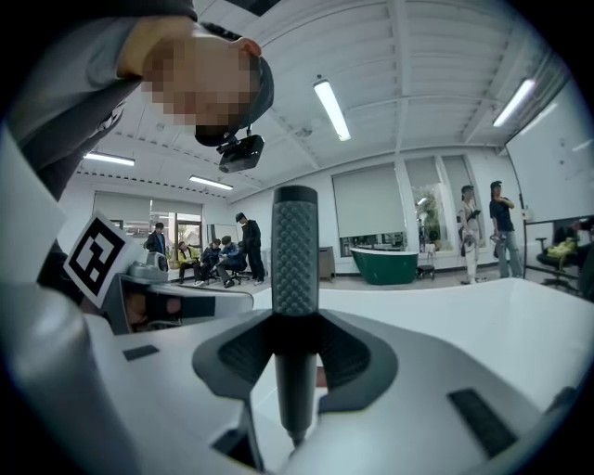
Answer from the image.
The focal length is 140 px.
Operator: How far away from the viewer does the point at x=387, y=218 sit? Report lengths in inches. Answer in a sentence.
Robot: The camera is separated from the point at x=387, y=218 by 108.7 inches.
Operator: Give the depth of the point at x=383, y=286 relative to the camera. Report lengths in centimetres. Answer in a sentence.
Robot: From where the picture was taken, the point at x=383, y=286 is about 215.6 centimetres away.
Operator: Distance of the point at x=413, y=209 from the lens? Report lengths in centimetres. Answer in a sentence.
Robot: The camera sees the point at x=413, y=209 at a depth of 241.7 centimetres.
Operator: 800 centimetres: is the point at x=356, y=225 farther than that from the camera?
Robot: No.
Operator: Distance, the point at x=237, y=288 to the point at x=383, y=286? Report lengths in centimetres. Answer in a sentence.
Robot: The segment joining the point at x=237, y=288 and the point at x=383, y=286 has a length of 292.8 centimetres.
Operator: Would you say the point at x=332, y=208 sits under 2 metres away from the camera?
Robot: No.
